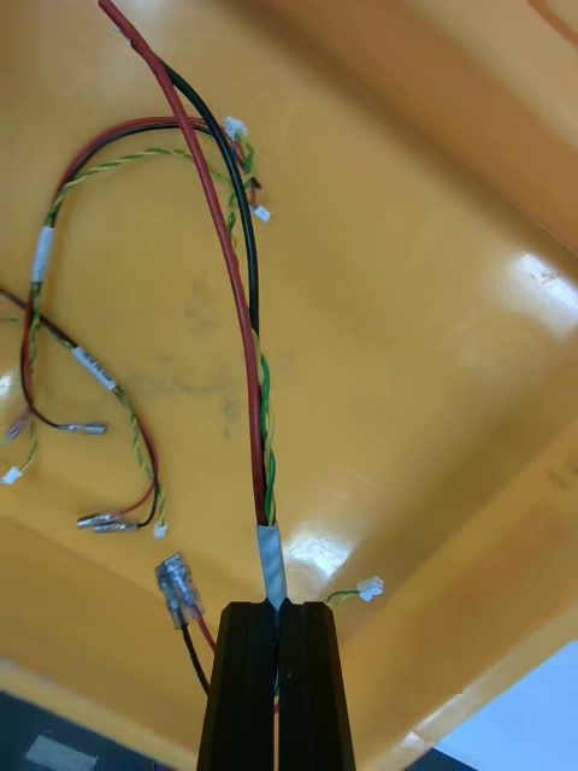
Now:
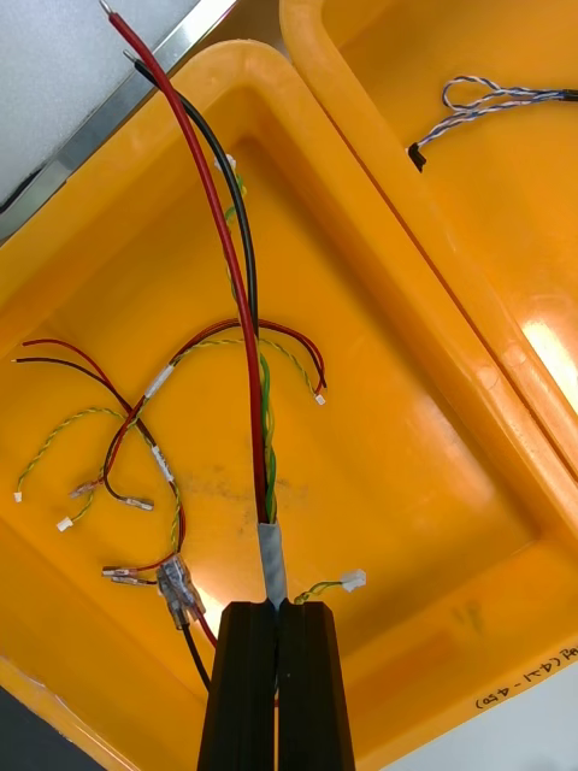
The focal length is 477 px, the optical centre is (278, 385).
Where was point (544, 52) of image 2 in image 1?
out of view
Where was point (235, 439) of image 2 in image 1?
[172, 308]
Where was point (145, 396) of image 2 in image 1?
[33, 281]
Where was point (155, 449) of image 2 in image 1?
[79, 352]
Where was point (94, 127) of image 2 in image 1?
out of view
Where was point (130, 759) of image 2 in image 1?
[160, 735]
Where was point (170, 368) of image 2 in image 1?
[47, 230]
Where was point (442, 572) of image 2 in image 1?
[521, 427]
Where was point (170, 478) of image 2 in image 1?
[111, 386]
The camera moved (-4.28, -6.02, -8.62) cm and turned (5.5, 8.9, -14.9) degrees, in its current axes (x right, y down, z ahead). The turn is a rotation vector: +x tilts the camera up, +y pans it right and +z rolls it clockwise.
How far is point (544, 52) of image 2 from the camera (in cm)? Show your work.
Same point in image 1: out of view, so can't triangulate
Estimated depth ≈ 22.7 cm
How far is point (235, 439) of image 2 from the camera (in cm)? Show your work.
Same point in image 1: (172, 308)
Lens distortion: small
Without the rotation = (172, 308) rotated by (-5.5, -8.9, 14.9) degrees = (112, 317)
Shift in x = 112 - 235 = -123 px
Pixels from centre = 112 - 278 = -166 px
Depth = (focal length × move right - pixels from centre × move ahead) / shift = (477 × (-4.28) - (-166) × (-8.62)) / (-123) = (-2041.56 - 1430.92) / (-123) = -3472.48 / (-123) = 28.2 cm
